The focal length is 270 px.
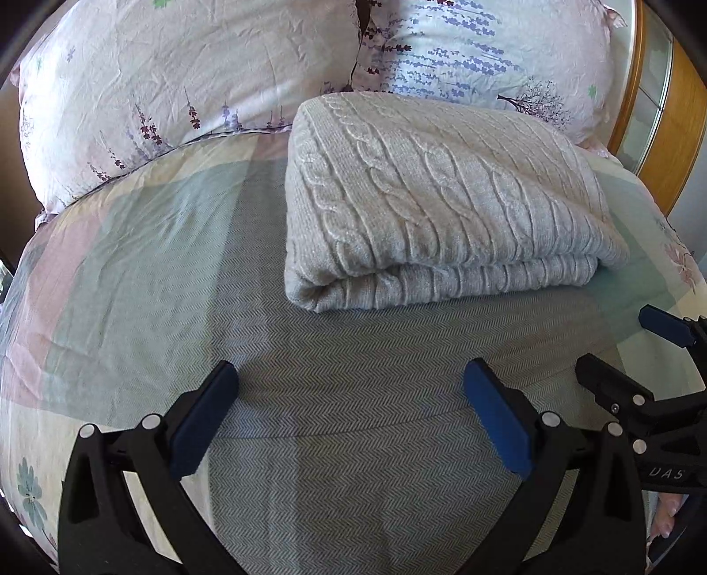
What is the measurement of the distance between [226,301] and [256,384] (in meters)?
0.047

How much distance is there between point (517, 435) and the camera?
0.203 feet

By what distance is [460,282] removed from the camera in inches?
5.05

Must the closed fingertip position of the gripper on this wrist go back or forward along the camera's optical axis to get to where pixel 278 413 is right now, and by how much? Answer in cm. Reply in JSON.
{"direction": "back", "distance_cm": 3.0}

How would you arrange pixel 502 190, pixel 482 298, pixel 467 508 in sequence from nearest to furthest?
pixel 467 508 → pixel 502 190 → pixel 482 298

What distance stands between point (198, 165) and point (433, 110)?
22.1cm

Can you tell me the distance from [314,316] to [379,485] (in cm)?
8.2

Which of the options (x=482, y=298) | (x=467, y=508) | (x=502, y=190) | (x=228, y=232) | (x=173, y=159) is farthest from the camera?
(x=173, y=159)

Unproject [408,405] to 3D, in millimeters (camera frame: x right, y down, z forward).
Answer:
(24, 48, 104)

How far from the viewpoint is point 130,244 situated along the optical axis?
0.166 m

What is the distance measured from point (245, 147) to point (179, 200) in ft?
0.285

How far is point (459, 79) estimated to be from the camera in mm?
241

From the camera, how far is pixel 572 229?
105 mm

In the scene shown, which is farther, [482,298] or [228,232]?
[228,232]

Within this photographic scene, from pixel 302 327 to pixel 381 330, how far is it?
37mm

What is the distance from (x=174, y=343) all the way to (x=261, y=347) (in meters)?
0.049

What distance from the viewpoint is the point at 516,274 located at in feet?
0.415

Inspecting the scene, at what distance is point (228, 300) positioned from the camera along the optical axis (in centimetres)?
13.0

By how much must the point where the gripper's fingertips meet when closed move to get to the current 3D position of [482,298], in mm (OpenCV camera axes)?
(71, -30, 6)

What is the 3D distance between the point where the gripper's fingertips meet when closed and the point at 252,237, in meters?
0.092

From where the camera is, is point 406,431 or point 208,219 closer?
point 406,431

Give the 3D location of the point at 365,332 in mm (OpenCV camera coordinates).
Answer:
(6, 20, 125)

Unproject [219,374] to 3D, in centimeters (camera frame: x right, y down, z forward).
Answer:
(-5.2, 3.3, 9.4)

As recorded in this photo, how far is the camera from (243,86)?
207 millimetres

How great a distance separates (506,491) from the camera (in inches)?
3.02

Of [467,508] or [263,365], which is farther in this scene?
[263,365]

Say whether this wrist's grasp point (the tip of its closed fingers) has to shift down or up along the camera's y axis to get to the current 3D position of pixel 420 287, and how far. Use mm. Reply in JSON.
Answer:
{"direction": "up", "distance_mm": 36}
